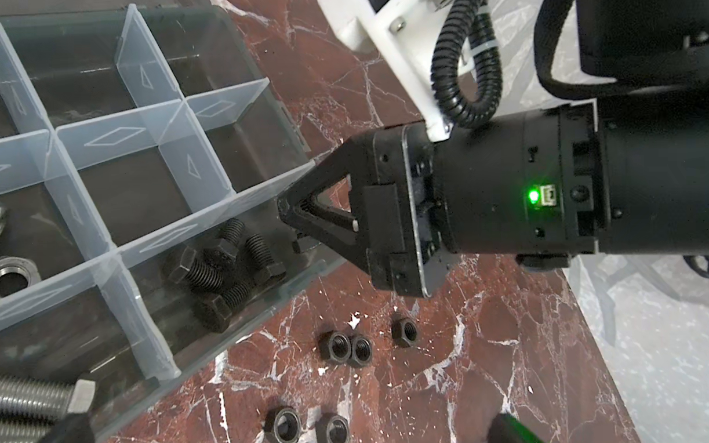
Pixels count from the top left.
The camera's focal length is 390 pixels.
Query: Can you tell how far point (x=607, y=382) is from the camera? I need it in millimeters. No need to be exact.
Result: roughly 572 mm
Query: Give me the depth of point (x=3, y=213). I need it in millimeters. No need to be exact.
Result: roughly 167 mm
Query: Could you tell me how far apart point (x=40, y=376) and point (x=607, y=382) really are? I need it in millimeters. No need to be exact.
Result: roughly 636 mm
Query: If you stretched a string from point (x=344, y=18) straight to point (x=346, y=406), how long would it be? I need it in millimeters. No need to be exact.
Result: roughly 242 mm
Query: what is distance of point (x=346, y=406) to the camera
I need it in millimeters. No need to be exact.
Result: roughly 293 mm
Query: does point (x=680, y=11) exceed 70 mm in distance from the camera
Result: yes
Query: Let me know how far beyond point (x=344, y=18) point (x=401, y=308) sits along the viewing direction. I need it in millimeters. No need to be exact.
Result: roughly 182 mm
Query: Could you estimate how far point (x=40, y=376) is from the camera? I need it in millimeters. No need to be exact.
Result: roughly 174 mm
